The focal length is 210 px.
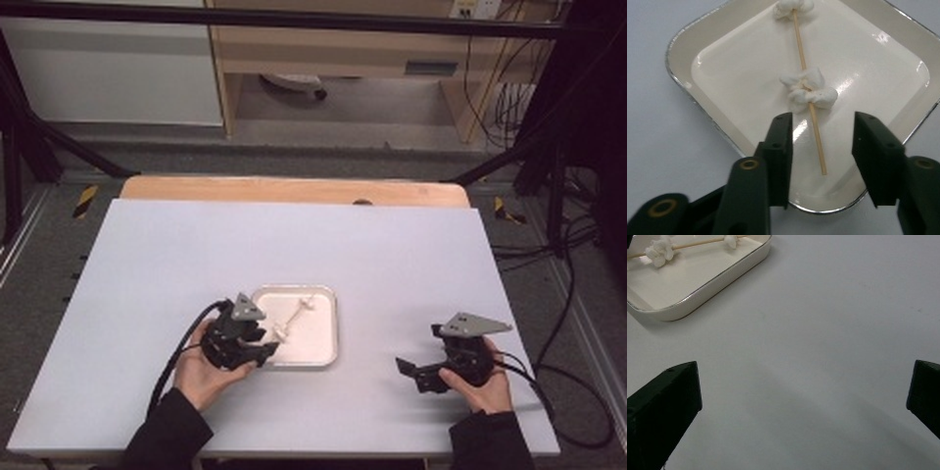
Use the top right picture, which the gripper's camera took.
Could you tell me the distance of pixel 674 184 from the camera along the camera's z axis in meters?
0.12

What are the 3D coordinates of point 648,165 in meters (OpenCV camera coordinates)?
(-0.078, 0.028, 0.129)

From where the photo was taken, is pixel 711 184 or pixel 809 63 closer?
pixel 711 184

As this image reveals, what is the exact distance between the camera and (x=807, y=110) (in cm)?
13.9

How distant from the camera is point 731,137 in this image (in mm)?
124

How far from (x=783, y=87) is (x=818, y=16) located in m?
0.07

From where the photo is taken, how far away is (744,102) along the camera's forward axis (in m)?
0.14

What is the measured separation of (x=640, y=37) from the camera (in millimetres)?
166

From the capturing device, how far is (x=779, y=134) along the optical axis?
0.08 meters

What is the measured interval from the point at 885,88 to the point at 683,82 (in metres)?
0.13

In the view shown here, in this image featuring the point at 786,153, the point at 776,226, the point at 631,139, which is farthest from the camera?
the point at 631,139

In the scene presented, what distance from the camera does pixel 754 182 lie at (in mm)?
62

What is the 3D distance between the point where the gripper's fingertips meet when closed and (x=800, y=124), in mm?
24

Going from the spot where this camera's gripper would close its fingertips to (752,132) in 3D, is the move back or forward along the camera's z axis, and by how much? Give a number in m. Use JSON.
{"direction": "forward", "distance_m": 0.021}

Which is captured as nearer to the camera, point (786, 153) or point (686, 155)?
point (786, 153)

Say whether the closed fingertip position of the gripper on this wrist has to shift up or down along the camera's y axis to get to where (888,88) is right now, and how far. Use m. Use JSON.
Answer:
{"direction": "up", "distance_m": 0.028}

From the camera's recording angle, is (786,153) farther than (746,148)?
No

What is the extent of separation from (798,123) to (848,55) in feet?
0.22

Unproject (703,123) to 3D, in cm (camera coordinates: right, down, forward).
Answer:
(-5.0, 0.4, 13.9)

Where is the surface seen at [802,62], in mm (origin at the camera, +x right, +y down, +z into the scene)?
(14, -40, 151)

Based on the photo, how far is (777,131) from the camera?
0.09 meters

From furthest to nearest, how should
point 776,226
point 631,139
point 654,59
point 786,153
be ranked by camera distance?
point 654,59
point 631,139
point 776,226
point 786,153

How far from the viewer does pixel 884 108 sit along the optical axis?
0.14 metres

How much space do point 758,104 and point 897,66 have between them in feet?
0.34

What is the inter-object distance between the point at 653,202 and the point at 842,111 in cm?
11.1

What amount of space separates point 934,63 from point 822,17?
0.09m

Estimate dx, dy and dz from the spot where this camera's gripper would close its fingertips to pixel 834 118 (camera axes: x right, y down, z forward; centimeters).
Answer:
(1.4, -0.7, 2.4)
